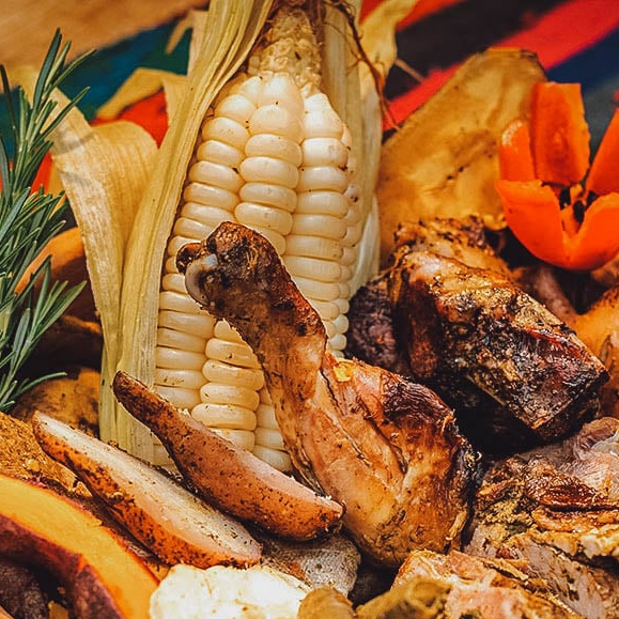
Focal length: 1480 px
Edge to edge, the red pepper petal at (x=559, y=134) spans 1.9 cm.
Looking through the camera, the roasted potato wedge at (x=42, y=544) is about 34.6 cm away.
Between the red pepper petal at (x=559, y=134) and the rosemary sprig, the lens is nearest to the rosemary sprig.
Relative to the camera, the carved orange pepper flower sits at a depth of 48.9 cm.
